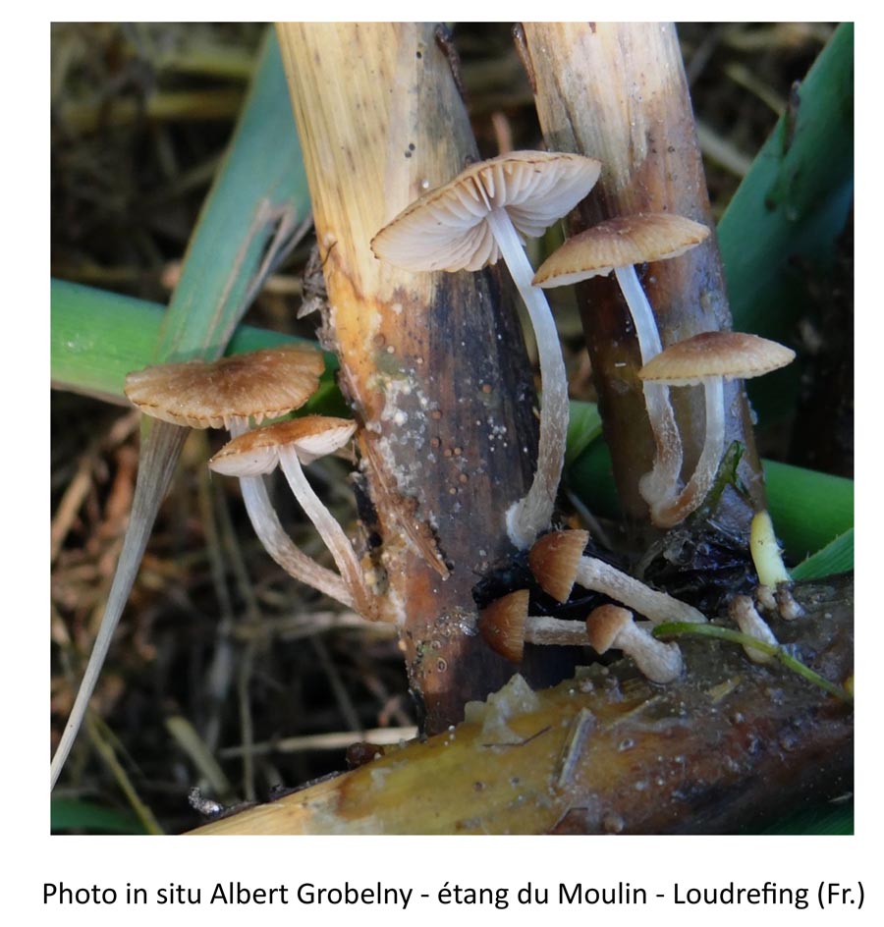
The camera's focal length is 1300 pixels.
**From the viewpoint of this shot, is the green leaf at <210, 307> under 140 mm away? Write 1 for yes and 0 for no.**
1

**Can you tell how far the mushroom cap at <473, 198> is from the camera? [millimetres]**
About 89 mm.

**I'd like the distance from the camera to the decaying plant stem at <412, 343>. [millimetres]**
About 99 mm.

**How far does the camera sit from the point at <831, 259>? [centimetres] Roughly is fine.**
Maybe 12 cm.

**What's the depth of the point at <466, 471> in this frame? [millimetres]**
It's roughly 99 mm from the lens.

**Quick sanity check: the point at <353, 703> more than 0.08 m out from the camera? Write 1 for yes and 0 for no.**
1

